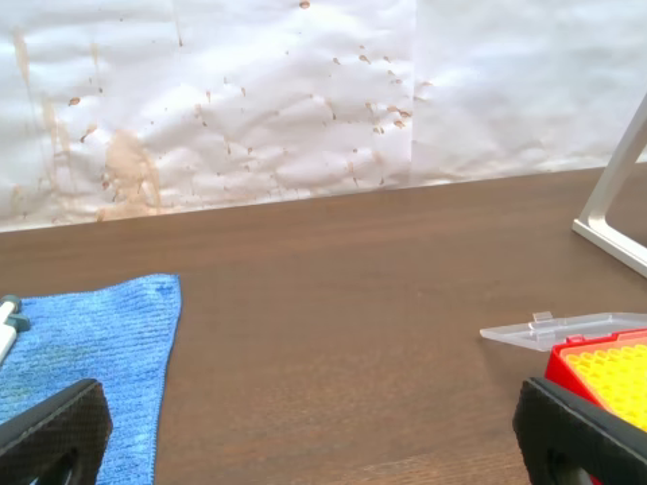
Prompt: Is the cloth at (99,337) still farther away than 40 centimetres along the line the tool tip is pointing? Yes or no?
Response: no

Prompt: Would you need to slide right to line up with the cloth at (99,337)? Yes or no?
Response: no

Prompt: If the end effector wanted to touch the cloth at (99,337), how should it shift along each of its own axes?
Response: 18.6 centimetres to the left, 16.3 centimetres down, 21.4 centimetres forward

